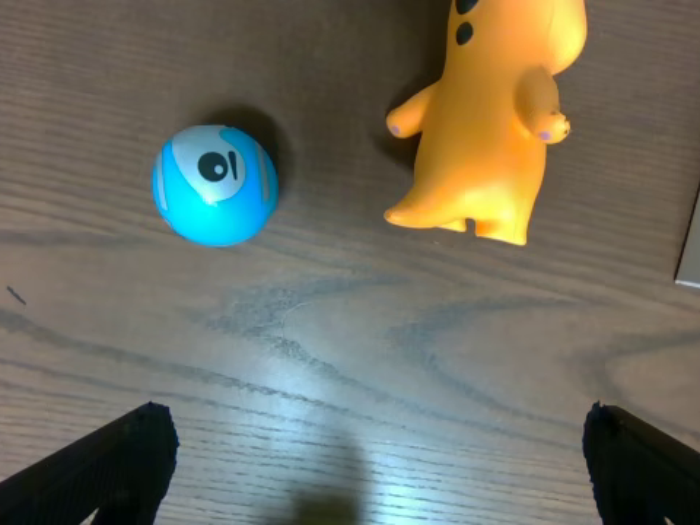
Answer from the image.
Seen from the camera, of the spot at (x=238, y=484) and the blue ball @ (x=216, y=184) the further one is the spot at (x=238, y=484).
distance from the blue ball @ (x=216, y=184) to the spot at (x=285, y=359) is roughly 4.5 inches
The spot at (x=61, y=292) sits 10.8 inches from the camera.
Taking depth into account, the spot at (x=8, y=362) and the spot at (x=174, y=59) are 7.7 inches apart.
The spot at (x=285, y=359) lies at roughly 10.9 inches from the camera.
